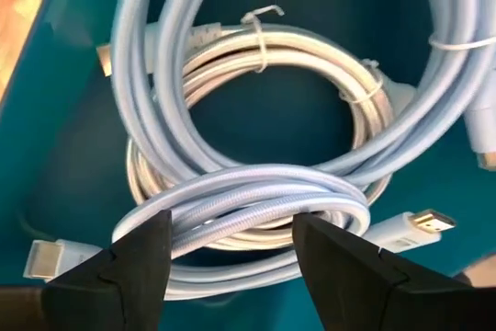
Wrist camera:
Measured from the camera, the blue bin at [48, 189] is 17 cm away.
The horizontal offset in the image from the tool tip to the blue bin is 10 cm to the left.
